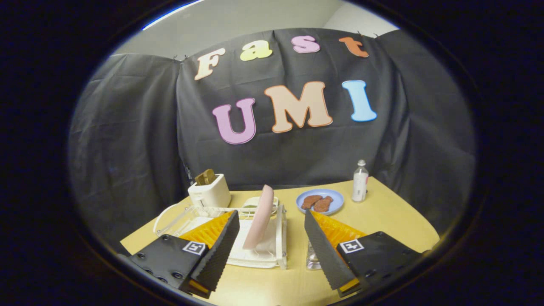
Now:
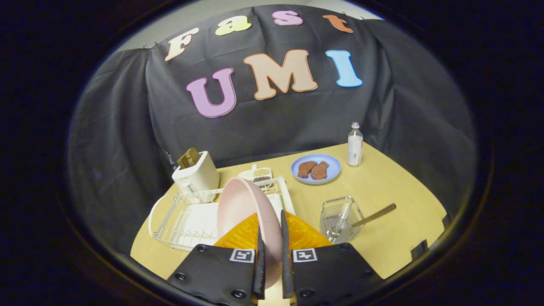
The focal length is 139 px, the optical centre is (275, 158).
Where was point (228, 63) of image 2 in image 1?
[251, 92]
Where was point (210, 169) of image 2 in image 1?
[223, 190]
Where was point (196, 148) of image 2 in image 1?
[214, 170]
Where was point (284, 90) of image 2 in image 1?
[300, 124]
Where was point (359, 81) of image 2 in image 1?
[374, 115]
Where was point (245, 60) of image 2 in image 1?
[265, 91]
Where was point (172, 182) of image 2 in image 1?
[187, 194]
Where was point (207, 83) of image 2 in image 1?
[231, 110]
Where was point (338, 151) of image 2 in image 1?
[344, 187]
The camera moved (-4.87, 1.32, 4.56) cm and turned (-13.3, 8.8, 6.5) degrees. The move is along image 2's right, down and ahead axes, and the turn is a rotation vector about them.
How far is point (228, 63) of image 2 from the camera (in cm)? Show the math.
Same point in image 1: (251, 92)
Lens distortion: too large to triangulate
Depth ~ 53.3 cm
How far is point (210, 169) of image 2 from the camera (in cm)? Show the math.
Same point in image 1: (223, 190)
Lens distortion: too large to triangulate
Depth ~ 50.9 cm
